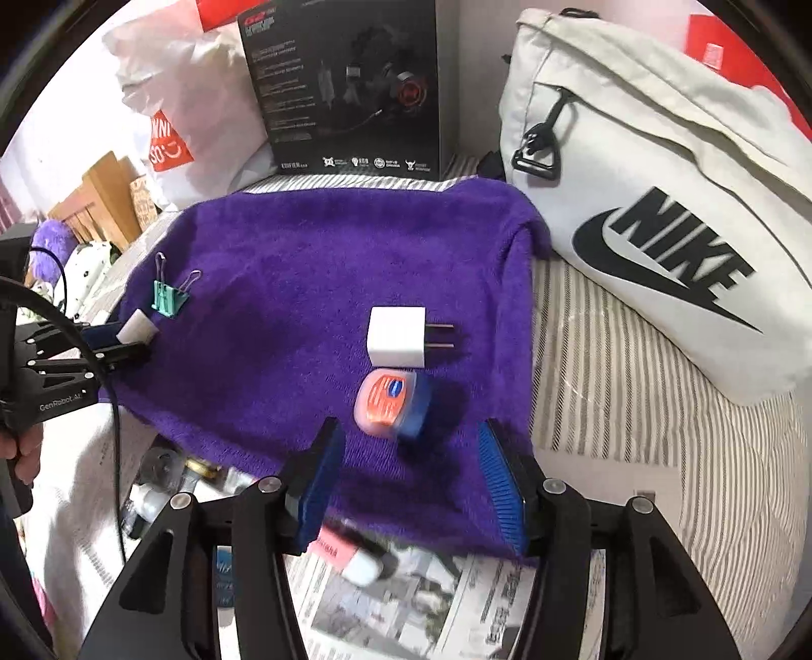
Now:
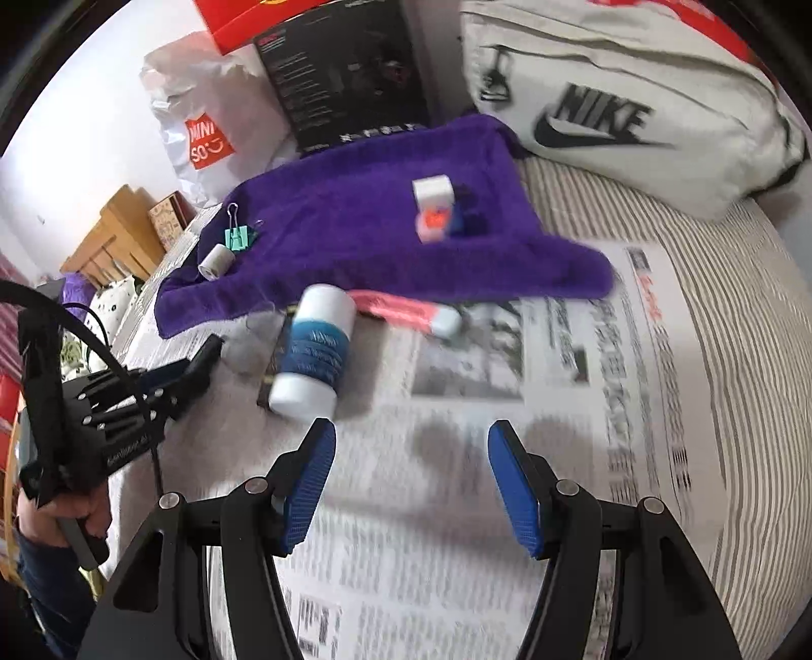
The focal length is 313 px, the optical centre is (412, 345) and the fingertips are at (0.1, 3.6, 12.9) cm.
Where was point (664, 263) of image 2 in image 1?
[674, 505]
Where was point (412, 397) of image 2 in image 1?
[312, 629]
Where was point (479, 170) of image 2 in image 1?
[481, 280]
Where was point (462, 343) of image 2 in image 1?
[379, 593]
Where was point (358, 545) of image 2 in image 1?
out of view
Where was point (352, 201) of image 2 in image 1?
[298, 289]
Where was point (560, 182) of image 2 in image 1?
[589, 318]
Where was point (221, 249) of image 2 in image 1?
[140, 317]
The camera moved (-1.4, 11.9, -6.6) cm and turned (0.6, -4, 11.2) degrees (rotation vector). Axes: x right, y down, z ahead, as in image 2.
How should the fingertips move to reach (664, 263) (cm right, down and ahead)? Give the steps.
Match in image 1: (674, 505)
Lens distortion: too large to triangulate
Estimated depth ≈ 15.8 cm
Right of the camera ≈ 17.3 cm
Down from the camera ≈ -5.6 cm
From the fingertips = (right, down, depth) - fingertips = (17.3, -5.6, 15.8) - (0.1, 3.6, 12.9) = (17.2, -9.2, 2.9) cm
Between the fingers? no
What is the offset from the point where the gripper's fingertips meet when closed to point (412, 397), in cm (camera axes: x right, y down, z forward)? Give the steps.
Match in image 1: (312, 629)
Lens distortion: too large to triangulate
Estimated depth ≈ 16.6 cm
Right of the camera = (x - centre x) × depth / focal length = (412 - 412) × 16.6 / 313 = 0.0 cm
Down from the camera = (y - centre y) × depth / focal length = (397 - 345) × 16.6 / 313 = 2.8 cm
From the fingertips = (right, down, depth) - fingertips = (0.0, 2.8, 16.6) - (0.1, 3.6, 12.9) = (-0.1, -0.8, 3.7) cm
Between the fingers? no
